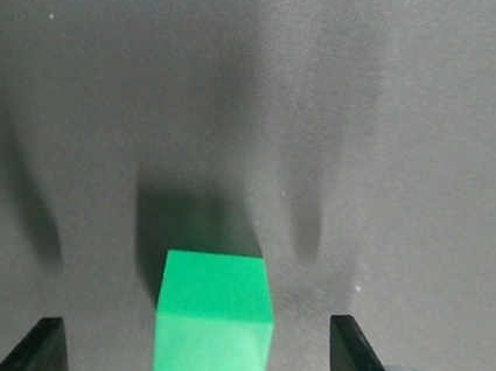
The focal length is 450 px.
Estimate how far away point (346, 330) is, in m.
0.135
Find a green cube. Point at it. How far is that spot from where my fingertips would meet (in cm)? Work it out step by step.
Where the fingertips would meet: pixel (199, 346), depth: about 16.4 cm
Green cube: pixel (210, 328), depth: about 12.7 cm
Ahead = object depth - fingertip depth = 12.7 - 16.4 = -3.7 cm
Right of the fingertips: about 0.6 cm
Down from the fingertips: about -1.9 cm
Distance = sqrt(ahead^2 + right^2 + down^2) = sqrt((-3.7)^2 + 0.6^2 + (-1.9)^2) = 4.2 cm
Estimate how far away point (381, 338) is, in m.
0.181
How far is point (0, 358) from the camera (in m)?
0.180
